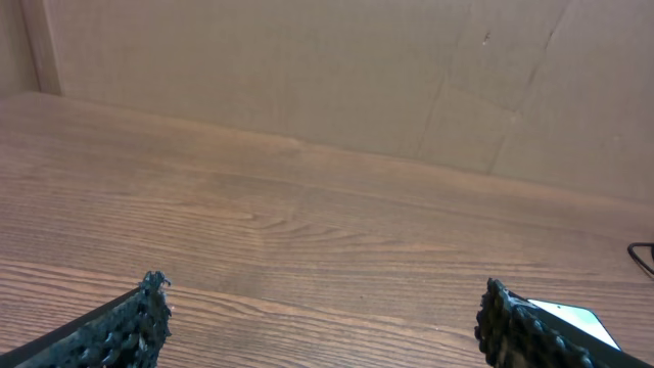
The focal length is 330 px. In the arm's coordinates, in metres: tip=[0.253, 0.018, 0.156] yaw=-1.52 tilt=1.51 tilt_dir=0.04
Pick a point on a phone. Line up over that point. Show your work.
Phone: at (577, 316)
Going straight down, the gripper lands: below the picture
Error right in the picture ~ 0.294 m
Error up in the picture ~ 0.162 m
Picture right, in the arm's axes = (cos(yaw), sin(yaw)) = (cos(-1.52), sin(-1.52)) = (0.051, -0.999)
Picture up, in the arm's axes = (-sin(yaw), cos(yaw)) = (0.999, 0.051)
Move = error right * picture right + error up * picture up = 0.294 * (0.051, -0.999) + 0.162 * (0.999, 0.051) = (0.177, -0.285) m
New position = tip + move = (0.253, 0.018) + (0.177, -0.285) = (0.430, -0.267) m
Distance to move = sqrt(0.177**2 + (-0.285)**2) = 0.335 m
Lined up before moving (within 0.02 m)? 0.335 >= 0.02, so no
